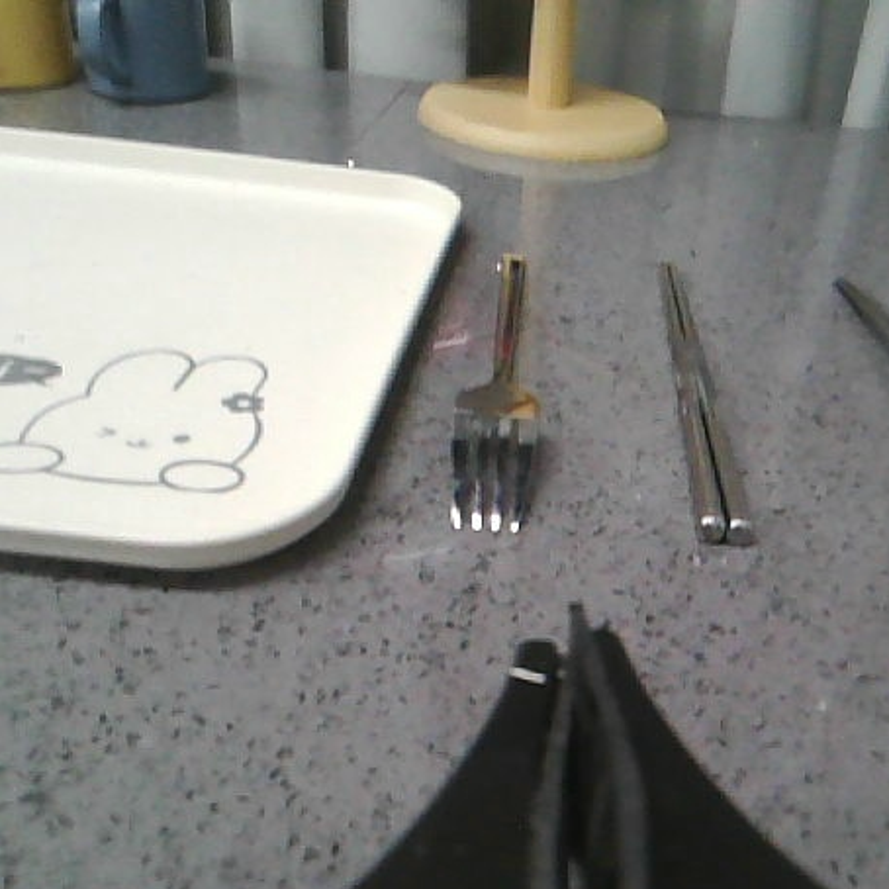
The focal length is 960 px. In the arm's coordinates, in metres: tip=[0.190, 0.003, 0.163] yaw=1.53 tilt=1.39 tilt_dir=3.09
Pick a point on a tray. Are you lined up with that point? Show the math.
Tray: pixel (173, 324)
Going straight down, the gripper lands: below the image
Error right in the image ≈ -0.128 m
Error up in the image ≈ 0.209 m
Image right, in the arm's axes = (cos(yaw), sin(yaw)) = (cos(1.53), sin(1.53)) = (0.041, 0.999)
Image up, in the arm's axes = (-sin(yaw), cos(yaw)) = (-0.999, 0.041)
Move = error right × image right + error up × image up = -0.128 × (0.041, 0.999) + 0.209 × (-0.999, 0.041) = (-0.214, -0.119) m
New position = tip + move = (0.190, 0.003) + (-0.214, -0.119) = (-0.024, -0.116) m
Length of the move = √((-0.214)² + (-0.119)²) = 0.245 m
Lined up (within 0.02 m)? 0.245 ≥ 0.02, so no
